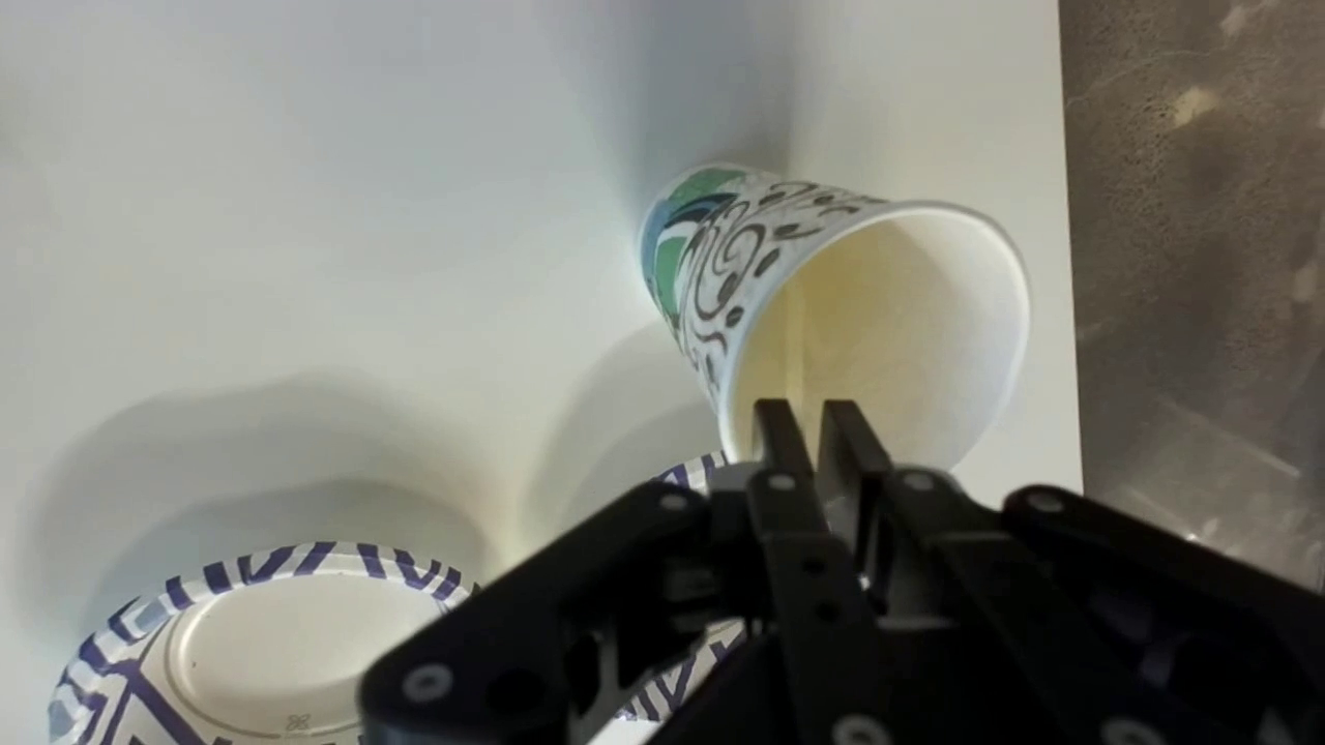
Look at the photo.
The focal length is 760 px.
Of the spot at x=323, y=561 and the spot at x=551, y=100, the spot at x=323, y=561 is higher.
